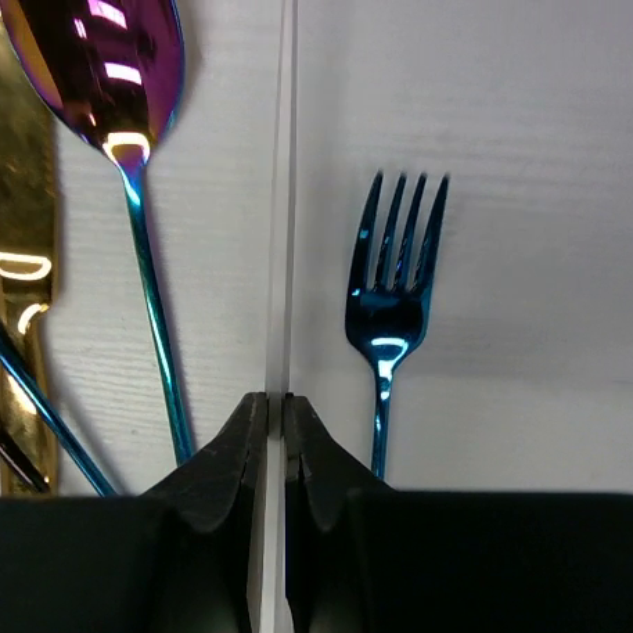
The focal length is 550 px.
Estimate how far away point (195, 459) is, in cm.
9.7
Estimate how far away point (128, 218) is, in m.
0.149
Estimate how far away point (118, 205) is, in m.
0.148
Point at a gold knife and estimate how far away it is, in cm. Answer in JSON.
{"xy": [13, 117], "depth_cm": 13.8}
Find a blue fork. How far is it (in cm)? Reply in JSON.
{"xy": [388, 312], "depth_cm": 15.5}
